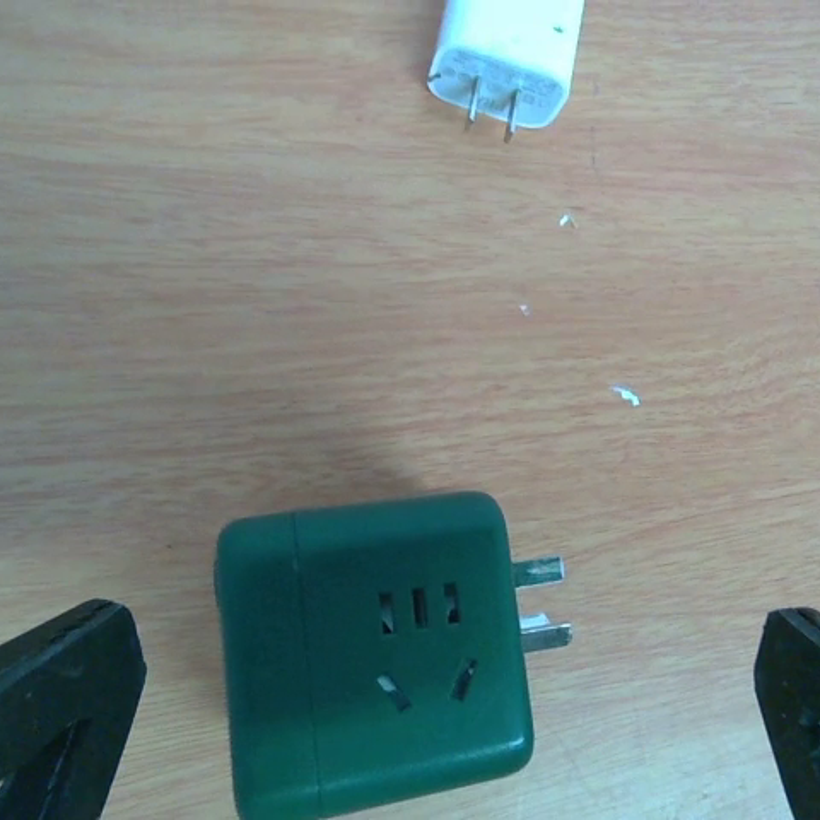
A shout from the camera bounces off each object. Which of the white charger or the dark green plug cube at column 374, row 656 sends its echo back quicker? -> The dark green plug cube
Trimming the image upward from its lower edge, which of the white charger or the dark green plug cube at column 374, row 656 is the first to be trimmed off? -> The dark green plug cube
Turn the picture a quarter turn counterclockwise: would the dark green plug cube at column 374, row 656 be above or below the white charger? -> Below
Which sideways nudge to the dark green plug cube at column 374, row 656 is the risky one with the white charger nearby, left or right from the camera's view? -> Right
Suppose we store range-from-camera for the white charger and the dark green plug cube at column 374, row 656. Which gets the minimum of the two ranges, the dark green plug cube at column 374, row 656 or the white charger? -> The dark green plug cube
